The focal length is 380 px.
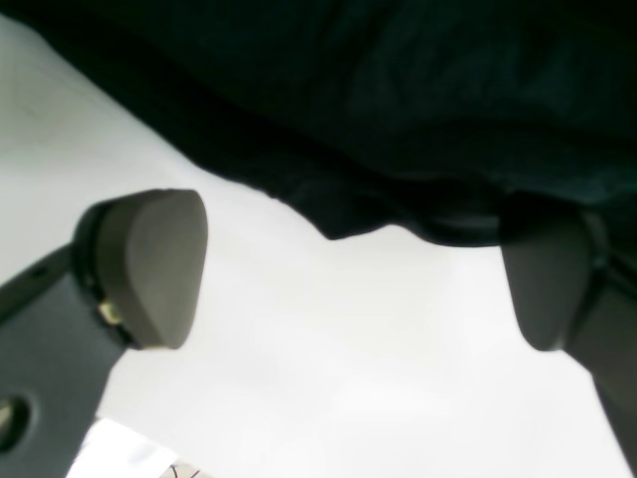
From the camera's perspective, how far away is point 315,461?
16.4cm

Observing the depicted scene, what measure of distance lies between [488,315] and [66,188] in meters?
0.185

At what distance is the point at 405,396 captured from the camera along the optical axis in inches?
6.26

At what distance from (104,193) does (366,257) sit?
0.369ft

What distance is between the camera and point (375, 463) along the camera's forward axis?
0.162 metres

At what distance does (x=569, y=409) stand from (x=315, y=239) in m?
0.129

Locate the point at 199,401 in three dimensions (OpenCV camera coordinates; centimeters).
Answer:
(-5.1, 7.0, 16.9)

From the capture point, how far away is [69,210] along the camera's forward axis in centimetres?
16.8

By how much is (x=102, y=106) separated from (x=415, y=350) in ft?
0.541

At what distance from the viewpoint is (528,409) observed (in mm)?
153

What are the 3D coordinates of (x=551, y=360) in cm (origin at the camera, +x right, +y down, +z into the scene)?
(9.8, 5.1, 15.1)

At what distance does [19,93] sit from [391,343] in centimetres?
18.8

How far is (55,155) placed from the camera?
16.7cm

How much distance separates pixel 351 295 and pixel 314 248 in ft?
0.082

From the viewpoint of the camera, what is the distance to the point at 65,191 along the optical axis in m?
0.167

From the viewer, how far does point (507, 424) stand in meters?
0.154

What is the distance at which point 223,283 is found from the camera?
16.5cm

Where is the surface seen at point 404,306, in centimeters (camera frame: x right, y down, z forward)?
(3.7, 2.8, 15.7)
